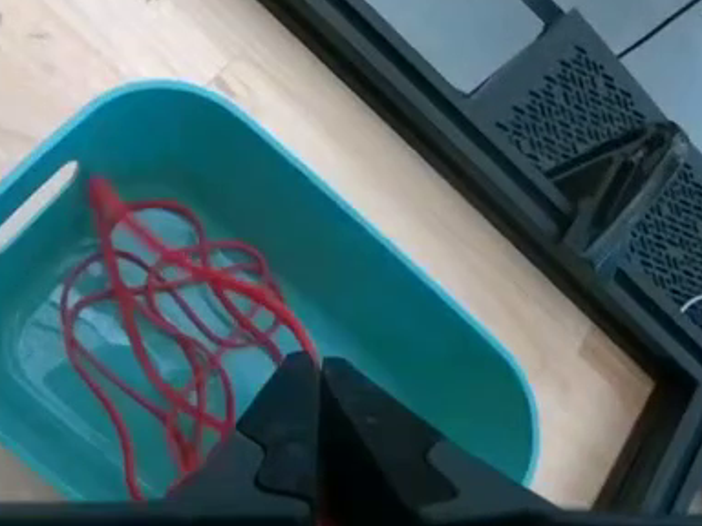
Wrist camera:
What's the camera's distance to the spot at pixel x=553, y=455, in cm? 24.6 centimeters.
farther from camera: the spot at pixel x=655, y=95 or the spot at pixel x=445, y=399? The spot at pixel x=655, y=95.
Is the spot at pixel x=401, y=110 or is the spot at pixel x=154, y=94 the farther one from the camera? The spot at pixel x=401, y=110.
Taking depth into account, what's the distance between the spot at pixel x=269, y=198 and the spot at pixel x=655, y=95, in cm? 166.6 centimeters.
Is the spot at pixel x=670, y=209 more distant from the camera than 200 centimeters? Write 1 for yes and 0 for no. 0
